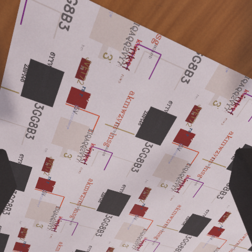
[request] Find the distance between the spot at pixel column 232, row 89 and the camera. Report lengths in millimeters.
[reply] Estimated at 135 millimeters.
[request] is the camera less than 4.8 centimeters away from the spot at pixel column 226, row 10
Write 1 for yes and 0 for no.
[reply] 0
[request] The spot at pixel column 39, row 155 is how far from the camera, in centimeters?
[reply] It's roughly 15.4 centimeters from the lens.
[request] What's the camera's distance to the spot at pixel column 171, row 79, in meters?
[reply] I'd say 0.133 meters.
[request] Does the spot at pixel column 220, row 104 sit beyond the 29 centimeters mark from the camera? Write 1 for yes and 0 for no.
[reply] 0
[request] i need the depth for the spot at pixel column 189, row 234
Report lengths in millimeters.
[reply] About 191 millimeters.
